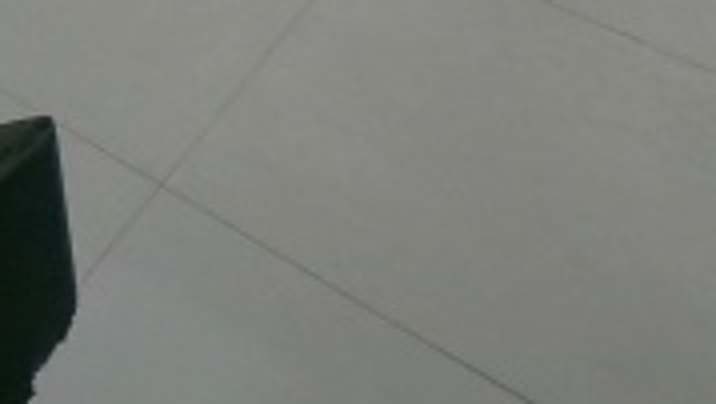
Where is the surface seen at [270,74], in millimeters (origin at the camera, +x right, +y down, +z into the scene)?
(-22, -33, 224)

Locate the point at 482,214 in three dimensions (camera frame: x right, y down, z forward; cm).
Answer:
(2.9, 0.3, 20.0)

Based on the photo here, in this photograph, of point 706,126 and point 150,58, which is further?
point 150,58

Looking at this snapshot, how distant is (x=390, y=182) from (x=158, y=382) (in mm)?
67

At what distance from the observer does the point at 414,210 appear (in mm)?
203

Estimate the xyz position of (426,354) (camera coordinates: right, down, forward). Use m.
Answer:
(0.015, 0.032, 0.189)

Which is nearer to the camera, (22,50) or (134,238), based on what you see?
(134,238)

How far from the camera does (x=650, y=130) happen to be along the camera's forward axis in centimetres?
20.4

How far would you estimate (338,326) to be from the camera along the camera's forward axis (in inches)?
7.64

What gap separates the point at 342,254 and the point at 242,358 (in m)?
0.031

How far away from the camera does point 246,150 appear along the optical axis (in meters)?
0.215

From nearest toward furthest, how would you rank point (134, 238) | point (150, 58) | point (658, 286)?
point (658, 286)
point (134, 238)
point (150, 58)

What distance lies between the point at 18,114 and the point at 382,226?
100 mm

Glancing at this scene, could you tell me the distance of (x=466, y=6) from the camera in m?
0.225

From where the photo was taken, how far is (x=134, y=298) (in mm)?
203

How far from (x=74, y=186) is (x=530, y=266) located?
0.364 ft

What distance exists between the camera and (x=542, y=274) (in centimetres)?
19.3

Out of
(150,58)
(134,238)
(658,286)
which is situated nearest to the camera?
(658,286)

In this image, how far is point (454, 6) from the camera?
0.740 feet

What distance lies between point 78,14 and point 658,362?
17.3 centimetres

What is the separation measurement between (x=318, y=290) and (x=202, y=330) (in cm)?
2.7

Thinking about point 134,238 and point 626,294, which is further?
point 134,238

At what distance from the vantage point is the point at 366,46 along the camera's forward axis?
224 mm
